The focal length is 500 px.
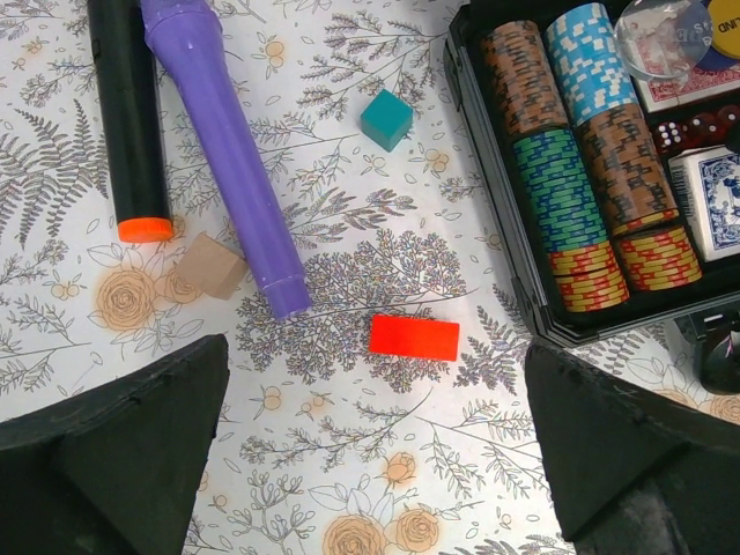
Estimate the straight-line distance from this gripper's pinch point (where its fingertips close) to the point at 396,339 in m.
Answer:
0.161

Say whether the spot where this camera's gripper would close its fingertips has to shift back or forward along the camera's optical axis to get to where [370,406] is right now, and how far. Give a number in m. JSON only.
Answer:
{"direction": "forward", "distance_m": 0.170}

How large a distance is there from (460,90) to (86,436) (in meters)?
0.299

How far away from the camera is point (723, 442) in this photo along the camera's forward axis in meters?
0.070

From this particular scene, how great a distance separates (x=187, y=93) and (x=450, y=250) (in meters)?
0.197

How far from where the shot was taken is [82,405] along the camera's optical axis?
91 millimetres

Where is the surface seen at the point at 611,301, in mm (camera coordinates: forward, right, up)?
(274, 135, -13)

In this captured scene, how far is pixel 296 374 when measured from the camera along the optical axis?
32.4 cm

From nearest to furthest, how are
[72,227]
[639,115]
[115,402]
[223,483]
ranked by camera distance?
[115,402], [639,115], [223,483], [72,227]

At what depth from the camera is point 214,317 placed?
1.085 ft

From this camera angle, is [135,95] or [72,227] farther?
[72,227]

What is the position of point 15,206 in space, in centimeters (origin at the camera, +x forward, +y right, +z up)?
(34.7, -24.6, 4.9)

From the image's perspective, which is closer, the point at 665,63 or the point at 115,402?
the point at 115,402

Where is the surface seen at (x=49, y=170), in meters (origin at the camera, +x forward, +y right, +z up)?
(0.349, -0.224, 0.075)

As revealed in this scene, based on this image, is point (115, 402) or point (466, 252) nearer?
point (115, 402)

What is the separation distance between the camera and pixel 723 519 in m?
0.061

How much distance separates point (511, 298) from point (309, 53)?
0.726 ft

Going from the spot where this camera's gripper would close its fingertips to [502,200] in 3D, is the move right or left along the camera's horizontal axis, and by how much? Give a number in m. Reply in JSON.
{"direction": "right", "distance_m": 0.076}

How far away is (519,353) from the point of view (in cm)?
31.9

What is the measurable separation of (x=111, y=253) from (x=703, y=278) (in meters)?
0.373

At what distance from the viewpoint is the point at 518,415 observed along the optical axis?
12.37 inches

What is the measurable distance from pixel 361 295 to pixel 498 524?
0.168 m

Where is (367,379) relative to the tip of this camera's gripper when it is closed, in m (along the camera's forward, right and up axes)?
(0.172, -0.002, -0.046)

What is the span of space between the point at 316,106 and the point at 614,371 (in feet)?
0.875

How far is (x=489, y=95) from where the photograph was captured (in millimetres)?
310

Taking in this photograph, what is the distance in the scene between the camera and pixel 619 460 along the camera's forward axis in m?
0.087

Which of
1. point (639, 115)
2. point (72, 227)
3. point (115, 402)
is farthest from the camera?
point (72, 227)
